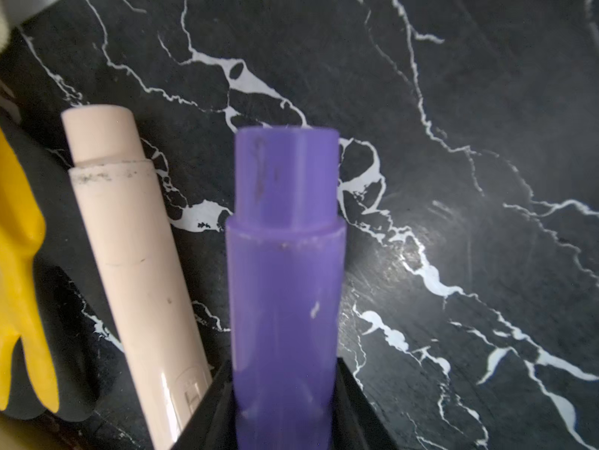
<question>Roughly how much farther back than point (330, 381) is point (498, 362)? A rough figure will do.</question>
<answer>6 cm</answer>
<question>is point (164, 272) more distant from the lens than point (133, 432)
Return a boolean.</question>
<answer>false</answer>
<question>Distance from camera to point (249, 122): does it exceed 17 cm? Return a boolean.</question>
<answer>false</answer>
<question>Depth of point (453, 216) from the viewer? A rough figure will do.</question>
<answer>11 cm</answer>
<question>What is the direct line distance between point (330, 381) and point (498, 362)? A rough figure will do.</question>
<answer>11 cm</answer>
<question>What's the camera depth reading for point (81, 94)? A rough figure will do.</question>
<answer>11 cm</answer>
